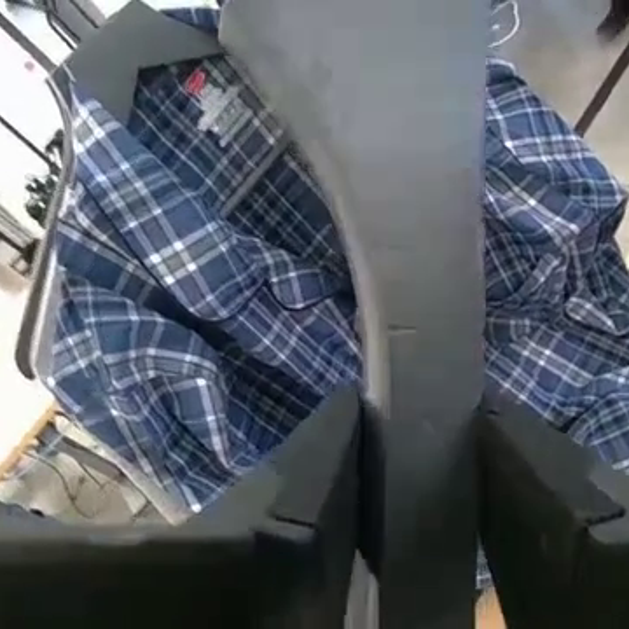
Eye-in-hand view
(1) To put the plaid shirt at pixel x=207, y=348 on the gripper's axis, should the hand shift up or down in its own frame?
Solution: down
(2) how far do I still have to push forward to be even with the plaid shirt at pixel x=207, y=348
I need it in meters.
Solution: 0.270 meters
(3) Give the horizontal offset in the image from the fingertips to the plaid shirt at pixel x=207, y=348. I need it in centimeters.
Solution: left 12.2 centimeters
